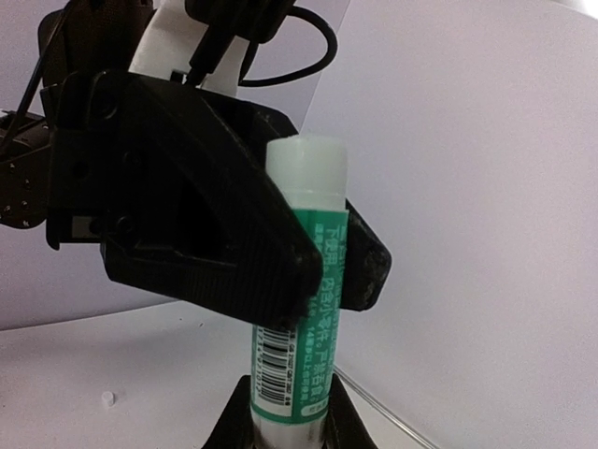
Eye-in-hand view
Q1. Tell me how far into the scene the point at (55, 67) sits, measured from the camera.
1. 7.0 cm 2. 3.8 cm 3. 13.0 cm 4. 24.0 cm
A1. 3.

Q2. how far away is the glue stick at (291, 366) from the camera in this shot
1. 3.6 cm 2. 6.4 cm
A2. 2.

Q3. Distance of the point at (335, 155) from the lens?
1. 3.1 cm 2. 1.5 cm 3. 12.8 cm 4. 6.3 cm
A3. 4.

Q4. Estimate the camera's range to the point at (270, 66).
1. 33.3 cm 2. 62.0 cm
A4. 2.

